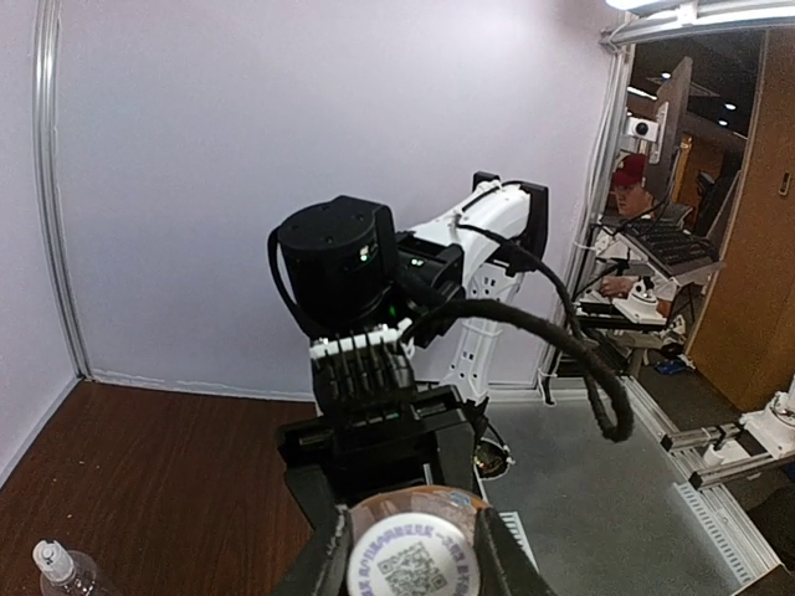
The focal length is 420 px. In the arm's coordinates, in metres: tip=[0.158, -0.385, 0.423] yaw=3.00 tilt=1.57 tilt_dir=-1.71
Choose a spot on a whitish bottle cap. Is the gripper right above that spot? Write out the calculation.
Whitish bottle cap: at (417, 551)
Going straight down, the gripper lands at: (413, 527)
Offset right in the image ≈ 0.000 m
Offset up in the image ≈ -0.013 m
Image right, in the arm's axes = (cos(yaw), sin(yaw)) = (cos(3.00), sin(3.00)) = (-0.990, 0.141)
Image up, in the arm's axes = (-sin(yaw), cos(yaw)) = (-0.141, -0.990)
Move = offset right × image right + offset up × image up = 0.000 × (-0.990, 0.141) + (-0.013) × (-0.141, -0.990) = (0.002, 0.013) m
Goal = tip + move = (0.158, -0.385) + (0.002, 0.013) = (0.160, -0.372) m
Length of the move = √(0.002² + 0.013²) = 0.013 m
Lined up (within 0.02 m)? 0.013 < 0.02, so yes
